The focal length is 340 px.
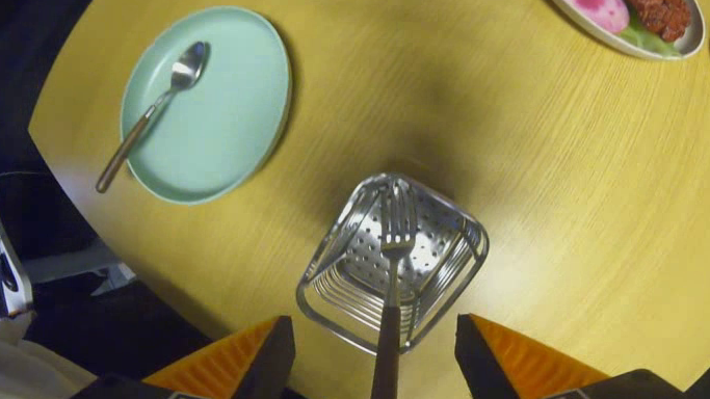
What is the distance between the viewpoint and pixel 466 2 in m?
0.237

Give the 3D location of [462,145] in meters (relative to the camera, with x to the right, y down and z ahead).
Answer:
(0.080, -0.046, 0.245)

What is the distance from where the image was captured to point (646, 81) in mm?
201

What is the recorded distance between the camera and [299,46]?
0.272 metres

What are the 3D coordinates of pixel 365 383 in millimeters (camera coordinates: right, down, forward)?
(6, 196, 273)

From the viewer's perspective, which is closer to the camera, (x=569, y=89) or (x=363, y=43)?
(x=569, y=89)

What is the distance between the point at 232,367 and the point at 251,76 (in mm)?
264

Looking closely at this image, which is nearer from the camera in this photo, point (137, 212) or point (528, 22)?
point (528, 22)

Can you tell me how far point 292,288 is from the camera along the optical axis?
281 mm

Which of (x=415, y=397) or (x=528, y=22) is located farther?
(x=415, y=397)

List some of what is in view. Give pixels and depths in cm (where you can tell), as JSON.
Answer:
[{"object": "fork", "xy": [387, 367]}, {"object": "metal spoon", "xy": [153, 112], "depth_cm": 28.1}, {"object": "teal plate", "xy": [231, 107], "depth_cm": 28.1}, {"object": "wire cutlery holder", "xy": [340, 278]}, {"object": "round wooden table", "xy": [537, 200], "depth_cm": 23.3}]

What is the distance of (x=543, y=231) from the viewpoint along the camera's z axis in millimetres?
233

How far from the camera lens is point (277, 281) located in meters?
0.284

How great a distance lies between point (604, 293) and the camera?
8.66 inches

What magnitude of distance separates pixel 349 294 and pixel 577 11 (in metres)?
0.328

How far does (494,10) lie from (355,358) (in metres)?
0.371

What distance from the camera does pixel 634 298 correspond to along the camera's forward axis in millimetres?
212

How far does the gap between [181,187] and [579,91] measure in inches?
14.31
